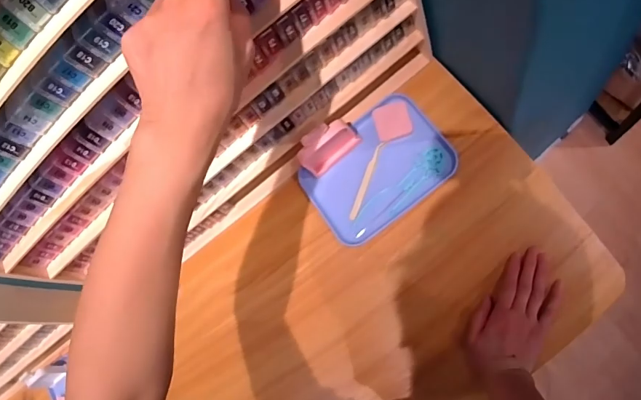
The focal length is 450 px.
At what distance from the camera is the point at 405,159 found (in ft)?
1.996

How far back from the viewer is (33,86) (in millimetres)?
291

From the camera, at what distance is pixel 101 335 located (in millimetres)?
262

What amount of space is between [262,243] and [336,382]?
23.1 cm

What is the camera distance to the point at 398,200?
1.971 feet

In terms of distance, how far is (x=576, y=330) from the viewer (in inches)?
19.57

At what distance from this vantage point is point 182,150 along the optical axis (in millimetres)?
268

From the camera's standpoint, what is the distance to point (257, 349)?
635 millimetres

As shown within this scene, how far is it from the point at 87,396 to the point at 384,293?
0.415 meters

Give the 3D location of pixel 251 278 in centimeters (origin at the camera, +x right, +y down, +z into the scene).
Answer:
(-10.3, 11.9, 66.0)

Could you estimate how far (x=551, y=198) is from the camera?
0.546 meters

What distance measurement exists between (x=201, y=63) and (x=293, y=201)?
1.328 ft

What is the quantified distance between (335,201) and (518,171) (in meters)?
0.256

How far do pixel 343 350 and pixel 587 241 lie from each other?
1.179 ft

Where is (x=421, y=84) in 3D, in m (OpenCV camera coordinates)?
(0.145, -0.163, 0.616)

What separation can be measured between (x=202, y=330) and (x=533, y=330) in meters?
0.477

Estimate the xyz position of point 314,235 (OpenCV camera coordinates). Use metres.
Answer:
(-0.008, 0.051, 0.640)

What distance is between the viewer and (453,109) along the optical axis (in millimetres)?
600
